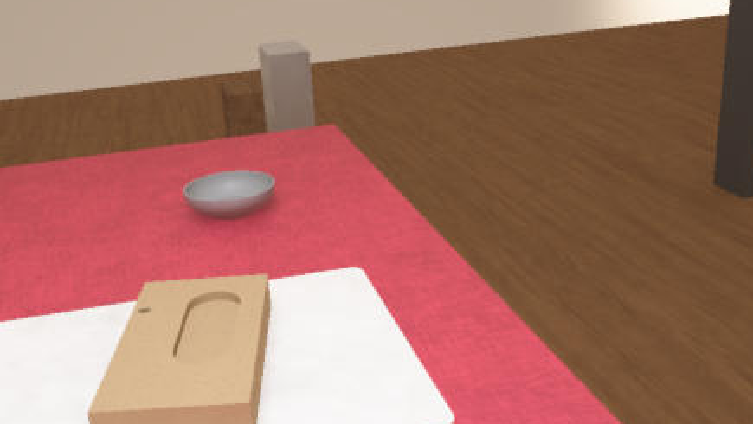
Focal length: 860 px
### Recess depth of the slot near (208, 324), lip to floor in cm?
0.8

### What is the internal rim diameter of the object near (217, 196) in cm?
10.0

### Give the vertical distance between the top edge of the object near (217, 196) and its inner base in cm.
2.6

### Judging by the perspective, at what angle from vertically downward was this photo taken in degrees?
69

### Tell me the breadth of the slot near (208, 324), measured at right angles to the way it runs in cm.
4.3

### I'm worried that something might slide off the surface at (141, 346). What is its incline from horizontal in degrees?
0

